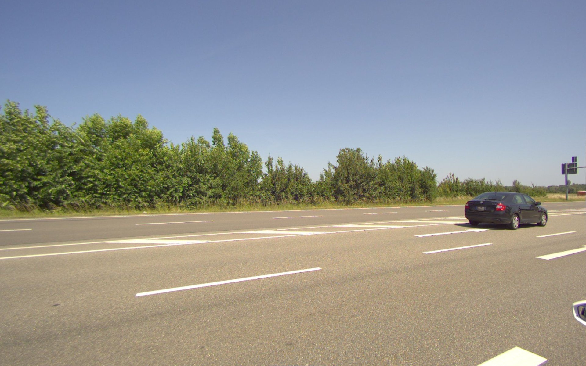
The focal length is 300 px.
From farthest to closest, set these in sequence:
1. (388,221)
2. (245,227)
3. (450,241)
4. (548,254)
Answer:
(388,221) > (245,227) > (450,241) > (548,254)

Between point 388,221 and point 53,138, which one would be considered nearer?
point 388,221

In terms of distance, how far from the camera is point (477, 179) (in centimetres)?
4082

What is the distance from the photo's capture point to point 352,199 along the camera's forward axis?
26883 mm

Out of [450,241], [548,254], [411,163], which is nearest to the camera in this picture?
[548,254]

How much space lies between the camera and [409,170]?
104ft

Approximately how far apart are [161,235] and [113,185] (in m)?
10.9

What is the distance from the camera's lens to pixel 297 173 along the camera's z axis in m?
25.6

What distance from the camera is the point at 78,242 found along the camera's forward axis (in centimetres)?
737

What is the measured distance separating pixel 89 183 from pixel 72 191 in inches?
36.8

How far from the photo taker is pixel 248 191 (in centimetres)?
2202

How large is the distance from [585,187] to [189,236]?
10033 cm

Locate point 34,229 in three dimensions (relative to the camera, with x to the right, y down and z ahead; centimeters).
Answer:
(-806, 132, 930)

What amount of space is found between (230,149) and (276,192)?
15.6ft

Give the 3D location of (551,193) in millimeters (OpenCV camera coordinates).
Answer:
(43394, 1299, 50925)

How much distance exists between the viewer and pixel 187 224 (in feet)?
35.7

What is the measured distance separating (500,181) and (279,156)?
35.8 m

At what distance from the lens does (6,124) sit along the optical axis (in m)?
16.5

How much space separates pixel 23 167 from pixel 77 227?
883 cm

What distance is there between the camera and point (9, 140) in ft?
50.6

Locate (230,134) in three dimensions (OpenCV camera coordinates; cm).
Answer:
(-523, -392, 2437)

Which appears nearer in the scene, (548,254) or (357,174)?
(548,254)

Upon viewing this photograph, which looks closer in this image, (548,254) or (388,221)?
(548,254)
